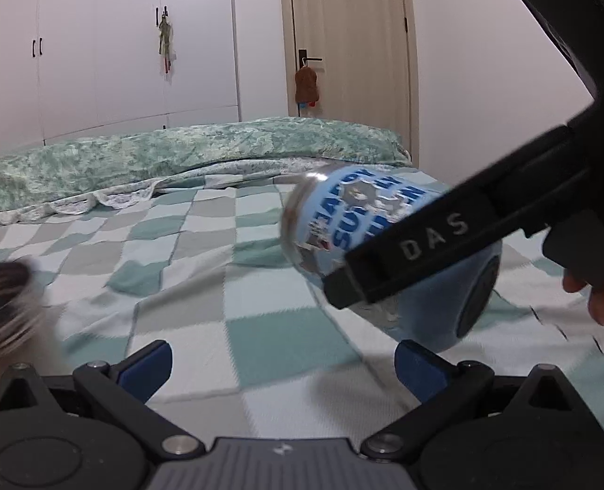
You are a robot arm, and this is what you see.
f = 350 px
Give me the difference in range between the spot at pixel 405,14 and the spot at pixel 293,303, the first being farther.
[A] 5.2 feet
[B] 1.8 feet
[C] 3.0 feet
A
Does the gap between the lens and the spot at pixel 142,119 exceed 4 feet?
[A] Yes
[B] No
A
So how much further back is the spot at pixel 328,70 than the spot at pixel 121,52, then?
[A] 1.2 feet
[B] 2.9 feet
[C] 1.8 feet
A
In the actual world, the spot at pixel 293,303 is how far from the spot at pixel 328,70?
[A] 3.7 feet
[B] 6.5 feet
[C] 11.6 feet
B
